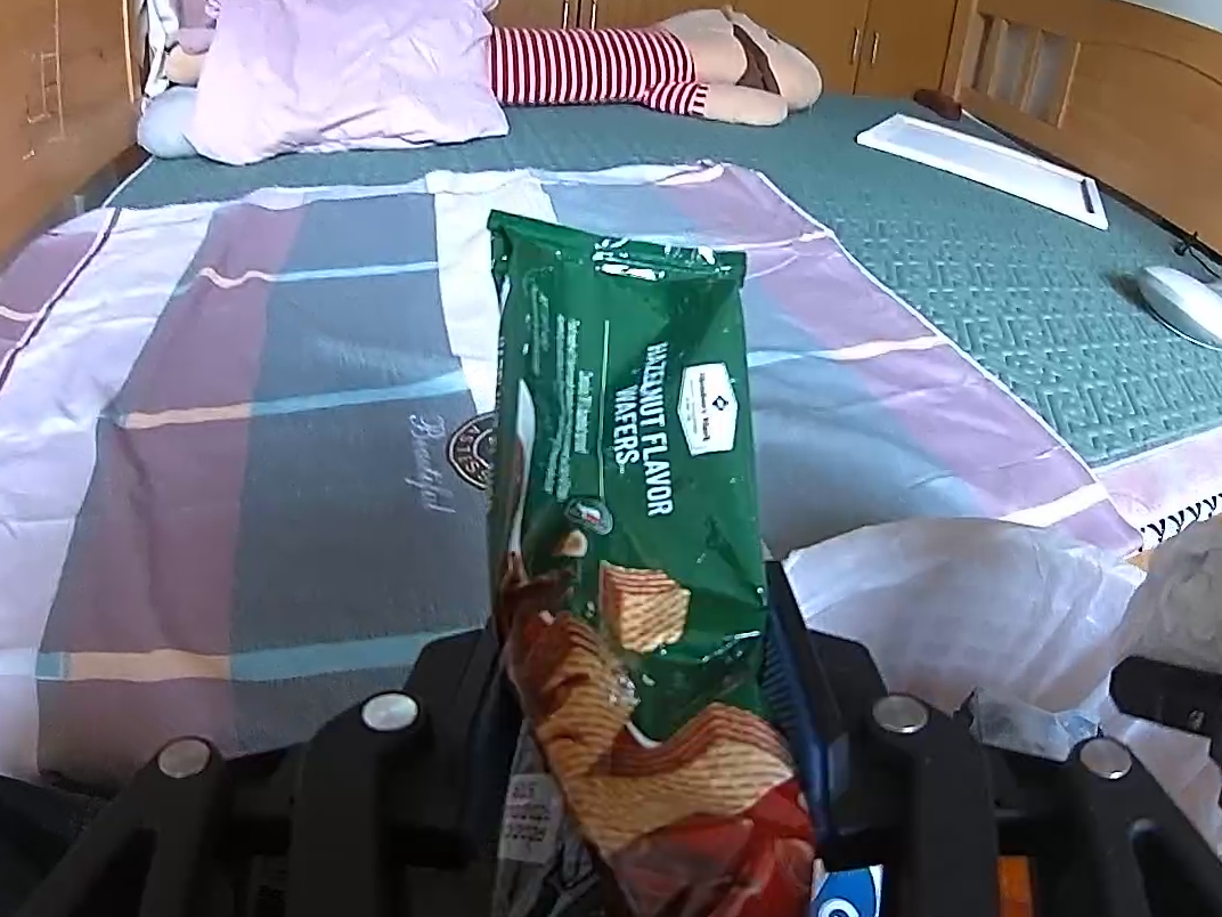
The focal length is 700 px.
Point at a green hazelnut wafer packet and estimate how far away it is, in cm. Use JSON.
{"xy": [628, 498], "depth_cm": 9.9}
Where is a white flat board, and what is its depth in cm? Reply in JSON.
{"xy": [988, 161], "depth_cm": 123.7}
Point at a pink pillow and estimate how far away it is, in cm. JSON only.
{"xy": [351, 64], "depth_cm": 89.8}
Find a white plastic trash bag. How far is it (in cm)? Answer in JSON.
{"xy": [966, 600], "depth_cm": 29.5}
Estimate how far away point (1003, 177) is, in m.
1.150
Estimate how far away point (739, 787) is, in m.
0.072
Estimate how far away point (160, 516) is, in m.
0.335
